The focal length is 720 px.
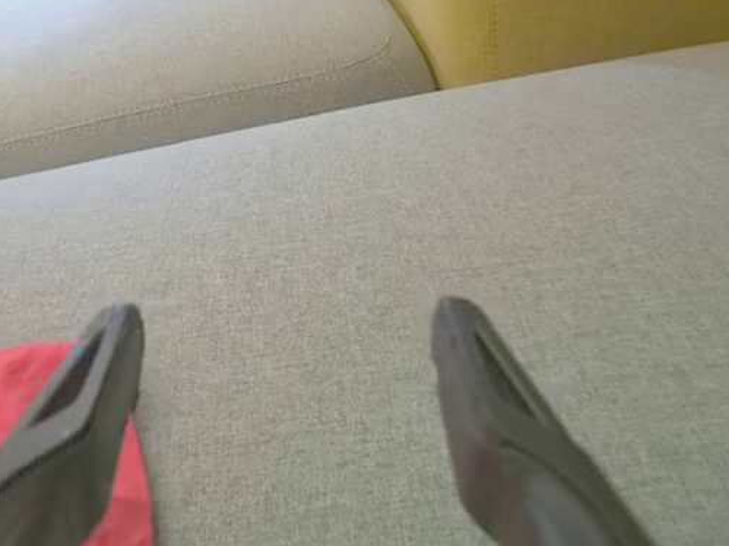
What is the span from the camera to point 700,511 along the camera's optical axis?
0.641 feet

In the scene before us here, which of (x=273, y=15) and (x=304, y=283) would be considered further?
(x=273, y=15)

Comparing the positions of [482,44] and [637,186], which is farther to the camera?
[482,44]

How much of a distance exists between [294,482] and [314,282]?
0.092 metres

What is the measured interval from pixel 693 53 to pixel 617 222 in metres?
0.232

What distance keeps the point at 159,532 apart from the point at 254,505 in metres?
0.029

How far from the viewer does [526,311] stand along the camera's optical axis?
0.257 meters

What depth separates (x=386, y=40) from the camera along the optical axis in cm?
65.7

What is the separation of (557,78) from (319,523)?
337mm

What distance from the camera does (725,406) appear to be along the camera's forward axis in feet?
0.718

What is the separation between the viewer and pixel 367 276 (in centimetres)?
28.3

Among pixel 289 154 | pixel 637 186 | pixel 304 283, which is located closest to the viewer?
pixel 304 283

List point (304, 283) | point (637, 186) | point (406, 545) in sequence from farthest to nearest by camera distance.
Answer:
point (637, 186) > point (304, 283) > point (406, 545)

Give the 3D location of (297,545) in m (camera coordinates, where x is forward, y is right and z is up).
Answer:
(0.197, -0.019, -0.075)

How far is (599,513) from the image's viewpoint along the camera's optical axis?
7.8cm

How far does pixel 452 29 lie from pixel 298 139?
10.51 inches

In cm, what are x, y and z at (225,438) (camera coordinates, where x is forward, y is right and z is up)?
(22.6, -4.5, -5.3)

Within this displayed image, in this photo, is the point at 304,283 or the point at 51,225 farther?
the point at 51,225

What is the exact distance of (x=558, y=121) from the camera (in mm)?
376

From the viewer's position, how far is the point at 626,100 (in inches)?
15.42

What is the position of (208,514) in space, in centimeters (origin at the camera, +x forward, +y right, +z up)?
(20.7, -4.6, -7.1)

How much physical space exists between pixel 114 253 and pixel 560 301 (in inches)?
7.62

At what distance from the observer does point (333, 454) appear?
21.8cm
